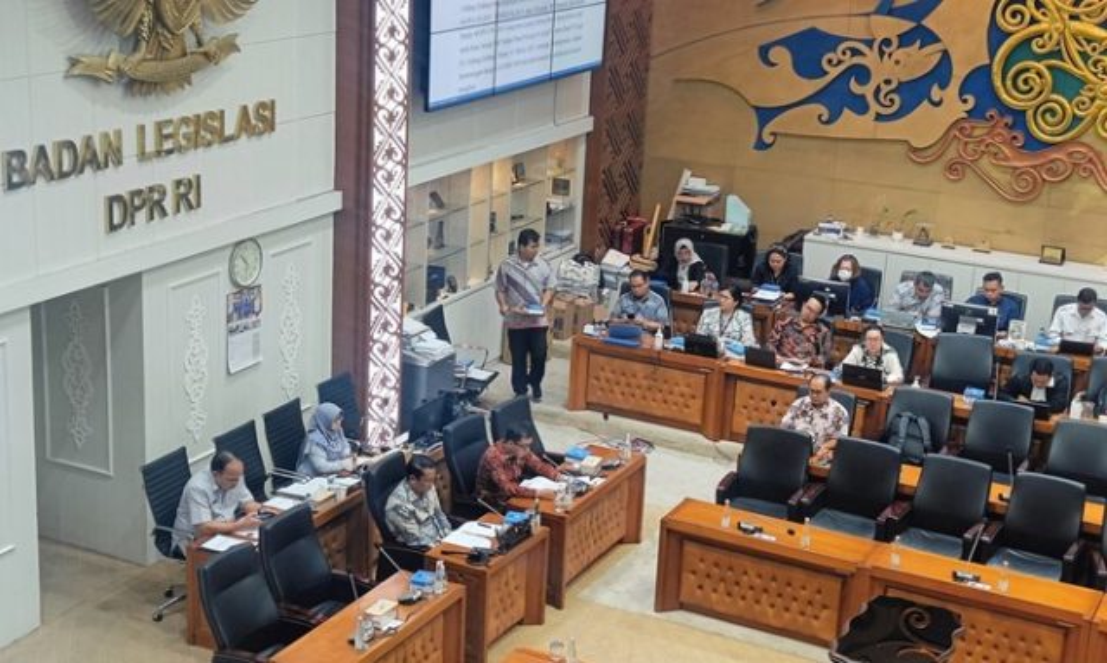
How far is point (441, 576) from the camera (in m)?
9.641
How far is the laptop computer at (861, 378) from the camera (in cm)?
1356.2
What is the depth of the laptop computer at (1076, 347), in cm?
1453.9
